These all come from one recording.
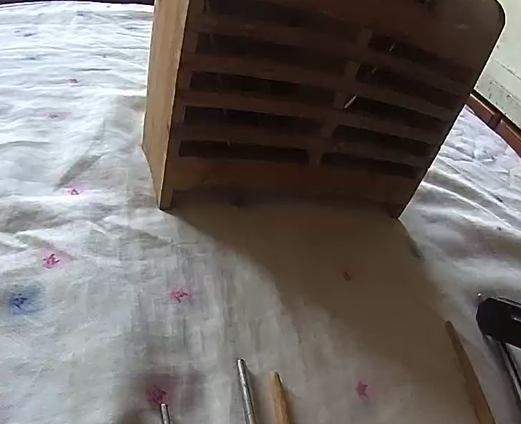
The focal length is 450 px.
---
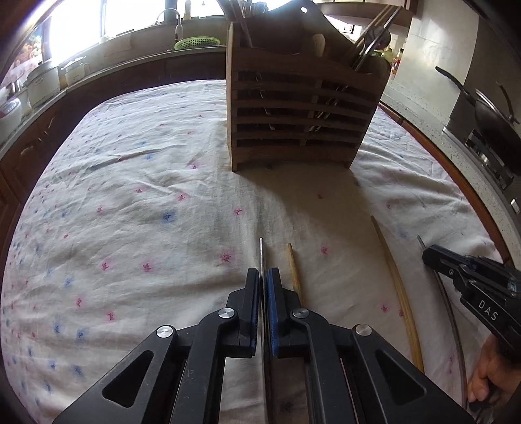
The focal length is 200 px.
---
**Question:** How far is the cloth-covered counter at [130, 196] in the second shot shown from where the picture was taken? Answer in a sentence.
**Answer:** From where the picture was taken, the cloth-covered counter at [130, 196] in the second shot shown is about 17.0cm away.

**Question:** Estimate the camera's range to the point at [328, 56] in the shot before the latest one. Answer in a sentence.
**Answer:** The distance between the lens and the point at [328, 56] in the shot before the latest one is 18.8cm.

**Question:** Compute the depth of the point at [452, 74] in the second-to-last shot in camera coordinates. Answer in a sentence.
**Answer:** The camera is separated from the point at [452, 74] in the second-to-last shot by 21.2cm.

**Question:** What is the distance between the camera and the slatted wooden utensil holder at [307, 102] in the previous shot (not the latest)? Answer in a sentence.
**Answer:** The slatted wooden utensil holder at [307, 102] in the previous shot (not the latest) sits 20.2cm from the camera.

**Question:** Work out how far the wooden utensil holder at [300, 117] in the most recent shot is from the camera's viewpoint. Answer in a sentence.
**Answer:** The wooden utensil holder at [300, 117] in the most recent shot lies at roughly 17.1cm from the camera.

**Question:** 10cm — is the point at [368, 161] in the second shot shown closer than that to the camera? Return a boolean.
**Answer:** false

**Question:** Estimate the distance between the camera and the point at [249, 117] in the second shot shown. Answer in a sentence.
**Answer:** Seen from the camera, the point at [249, 117] in the second shot shown lies at a depth of 16.2cm.

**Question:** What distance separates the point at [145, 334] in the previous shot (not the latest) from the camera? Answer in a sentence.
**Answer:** The point at [145, 334] in the previous shot (not the latest) is at a depth of 15.3cm.

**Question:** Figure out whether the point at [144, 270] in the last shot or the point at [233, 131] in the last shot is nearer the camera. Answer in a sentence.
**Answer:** Looking at the point at [233, 131] in the last shot and the point at [144, 270] in the last shot, what sits nearer the lens is the point at [144, 270] in the last shot.

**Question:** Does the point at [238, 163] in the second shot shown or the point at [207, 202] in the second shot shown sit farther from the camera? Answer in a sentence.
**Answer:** Depth comparison of the point at [238, 163] in the second shot shown and the point at [207, 202] in the second shot shown: the farther is the point at [238, 163] in the second shot shown.

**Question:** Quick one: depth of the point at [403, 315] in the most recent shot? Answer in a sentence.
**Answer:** Looking through the camera, the point at [403, 315] in the most recent shot is about 12.8cm away.

